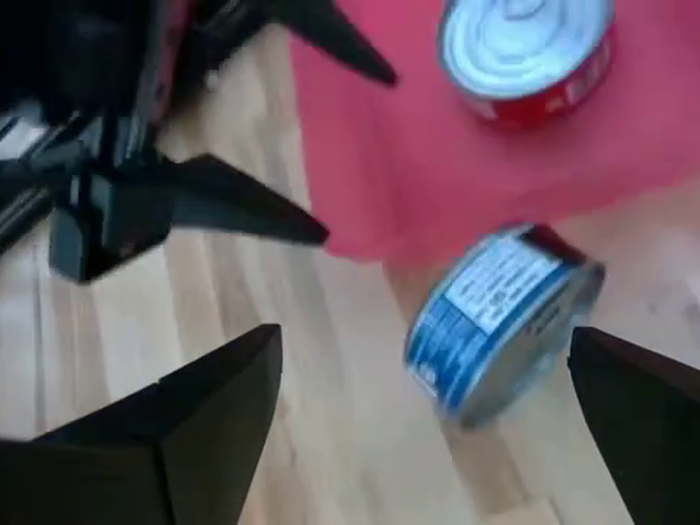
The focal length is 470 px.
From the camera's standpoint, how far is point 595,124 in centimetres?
22.0

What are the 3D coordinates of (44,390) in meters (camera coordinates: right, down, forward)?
(-0.277, 0.116, 0.447)

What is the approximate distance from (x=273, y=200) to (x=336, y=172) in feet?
0.39

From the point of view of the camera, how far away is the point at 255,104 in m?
0.36

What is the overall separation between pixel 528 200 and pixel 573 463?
12.3 cm

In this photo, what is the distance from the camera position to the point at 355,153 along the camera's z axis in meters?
0.29

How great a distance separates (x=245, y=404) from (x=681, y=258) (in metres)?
0.19

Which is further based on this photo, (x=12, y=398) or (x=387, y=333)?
(x=12, y=398)

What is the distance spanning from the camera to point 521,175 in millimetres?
236

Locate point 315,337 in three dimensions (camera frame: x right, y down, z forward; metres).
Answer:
(-0.020, 0.045, 0.289)

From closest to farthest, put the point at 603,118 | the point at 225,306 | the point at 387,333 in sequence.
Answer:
the point at 603,118
the point at 387,333
the point at 225,306

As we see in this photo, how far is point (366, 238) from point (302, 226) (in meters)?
0.10

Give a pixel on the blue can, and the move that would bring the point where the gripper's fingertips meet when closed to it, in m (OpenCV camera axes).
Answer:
(499,321), offset (0.030, 0.000, 0.041)

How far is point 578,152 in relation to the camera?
0.729ft

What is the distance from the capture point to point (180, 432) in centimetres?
6.5

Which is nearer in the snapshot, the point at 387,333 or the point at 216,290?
the point at 387,333

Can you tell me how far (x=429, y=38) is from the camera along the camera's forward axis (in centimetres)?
28.3

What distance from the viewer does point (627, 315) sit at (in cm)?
19.7
